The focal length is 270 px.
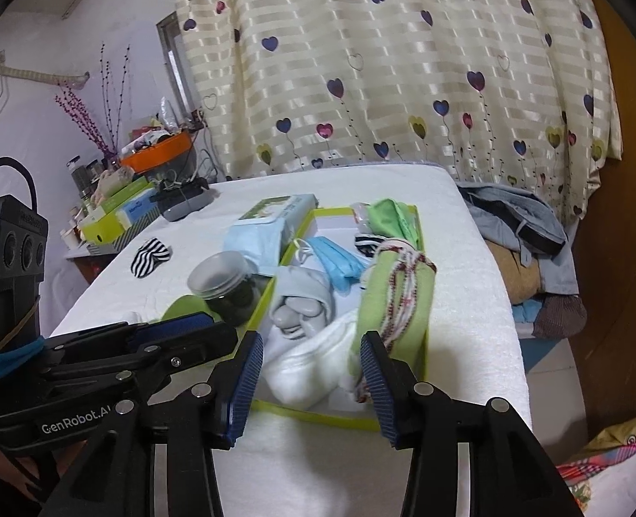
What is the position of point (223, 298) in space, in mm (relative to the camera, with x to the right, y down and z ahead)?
(-94, 39, 252)

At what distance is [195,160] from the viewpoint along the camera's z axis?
95.2 centimetres

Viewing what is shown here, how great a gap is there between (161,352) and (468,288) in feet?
0.896

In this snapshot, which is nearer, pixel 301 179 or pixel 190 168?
pixel 301 179

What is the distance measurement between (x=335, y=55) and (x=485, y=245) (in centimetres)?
63.1

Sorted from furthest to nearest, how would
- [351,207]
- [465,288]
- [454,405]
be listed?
[351,207]
[465,288]
[454,405]

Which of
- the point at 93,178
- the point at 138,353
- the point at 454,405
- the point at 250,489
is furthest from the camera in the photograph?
the point at 93,178

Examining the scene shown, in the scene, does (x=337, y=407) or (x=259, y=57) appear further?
(x=259, y=57)

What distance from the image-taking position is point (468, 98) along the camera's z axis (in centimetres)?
58.9

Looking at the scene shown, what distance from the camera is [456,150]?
26.30 inches

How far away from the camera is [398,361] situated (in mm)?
93

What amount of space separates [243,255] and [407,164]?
1.484ft

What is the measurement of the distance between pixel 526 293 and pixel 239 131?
905 millimetres

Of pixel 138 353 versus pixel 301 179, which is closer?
pixel 138 353

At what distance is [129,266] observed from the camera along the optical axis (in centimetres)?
47.3

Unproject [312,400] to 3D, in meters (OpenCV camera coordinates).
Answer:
(-0.003, 0.109, 0.185)

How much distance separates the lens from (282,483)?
13.9 cm

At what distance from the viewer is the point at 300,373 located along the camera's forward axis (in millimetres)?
189

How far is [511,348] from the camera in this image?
18.1 centimetres

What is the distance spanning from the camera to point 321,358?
196 mm

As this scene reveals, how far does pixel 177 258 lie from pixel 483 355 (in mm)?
480

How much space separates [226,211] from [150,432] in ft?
1.792

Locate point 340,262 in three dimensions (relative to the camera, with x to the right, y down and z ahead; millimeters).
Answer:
(22, 4, 271)
